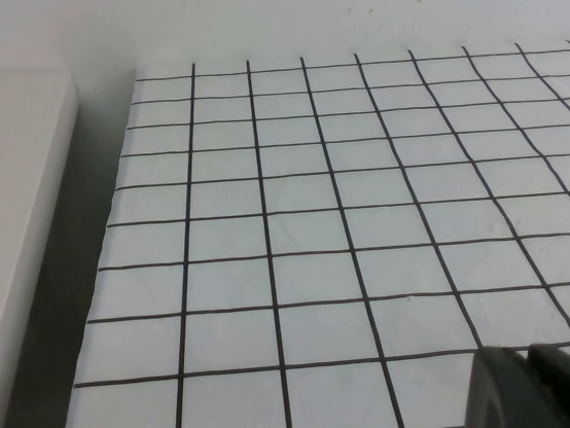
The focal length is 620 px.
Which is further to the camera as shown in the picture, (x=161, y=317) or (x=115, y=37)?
(x=115, y=37)

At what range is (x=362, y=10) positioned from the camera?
0.578 meters

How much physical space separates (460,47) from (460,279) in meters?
0.320

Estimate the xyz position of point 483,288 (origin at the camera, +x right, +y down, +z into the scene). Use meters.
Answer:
(0.111, 0.042, 0.352)

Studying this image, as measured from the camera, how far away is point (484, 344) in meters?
0.320

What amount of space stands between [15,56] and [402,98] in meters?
0.351

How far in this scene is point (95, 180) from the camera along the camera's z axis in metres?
0.659

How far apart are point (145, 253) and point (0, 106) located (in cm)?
24.9

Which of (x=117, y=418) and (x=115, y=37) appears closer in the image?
(x=117, y=418)

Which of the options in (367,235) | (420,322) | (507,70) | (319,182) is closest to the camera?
(420,322)

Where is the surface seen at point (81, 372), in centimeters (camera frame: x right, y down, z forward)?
(-10.2, 8.0, 30.9)

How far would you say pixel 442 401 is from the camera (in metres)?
0.293

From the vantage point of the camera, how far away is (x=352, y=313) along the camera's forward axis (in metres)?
0.339

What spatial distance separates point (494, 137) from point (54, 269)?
50.2cm

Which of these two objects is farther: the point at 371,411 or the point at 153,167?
the point at 153,167

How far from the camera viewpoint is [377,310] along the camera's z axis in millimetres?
340

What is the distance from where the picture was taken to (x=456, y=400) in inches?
11.55

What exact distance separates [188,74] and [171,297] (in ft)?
0.936

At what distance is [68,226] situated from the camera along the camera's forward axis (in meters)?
0.690

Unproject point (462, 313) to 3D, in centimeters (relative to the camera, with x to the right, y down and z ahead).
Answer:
(9.6, 5.4, 33.8)

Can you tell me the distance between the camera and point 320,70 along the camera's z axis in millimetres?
577

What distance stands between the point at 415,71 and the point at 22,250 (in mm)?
369

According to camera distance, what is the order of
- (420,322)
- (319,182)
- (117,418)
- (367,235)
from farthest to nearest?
(319,182), (367,235), (420,322), (117,418)
